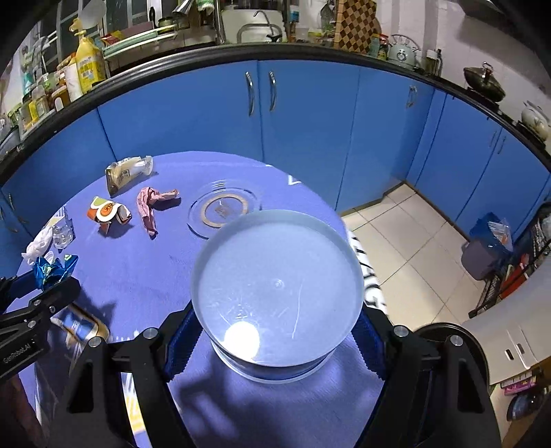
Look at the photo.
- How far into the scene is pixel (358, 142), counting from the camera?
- 73.2 cm.
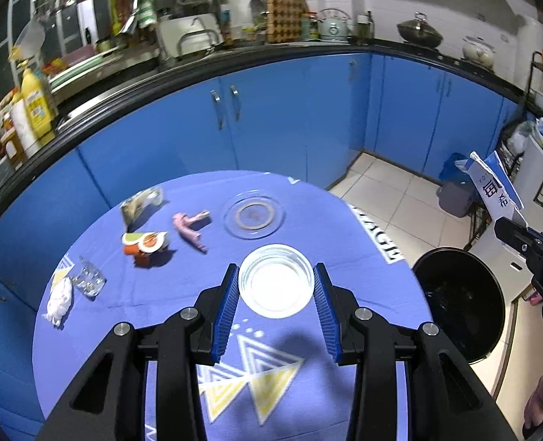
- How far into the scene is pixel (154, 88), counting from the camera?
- 38.1 cm.
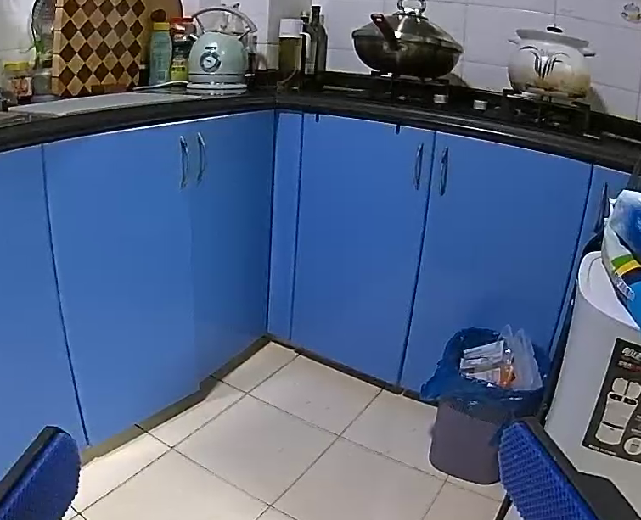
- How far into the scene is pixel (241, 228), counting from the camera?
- 136.7 cm.
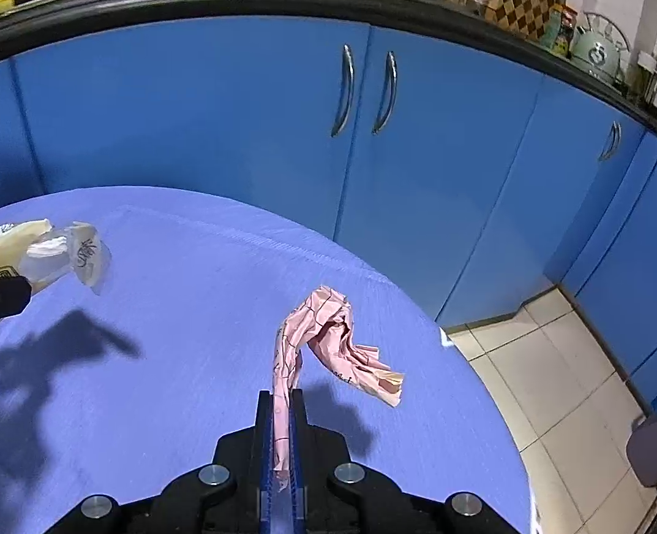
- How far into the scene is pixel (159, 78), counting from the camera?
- 30.4 cm.
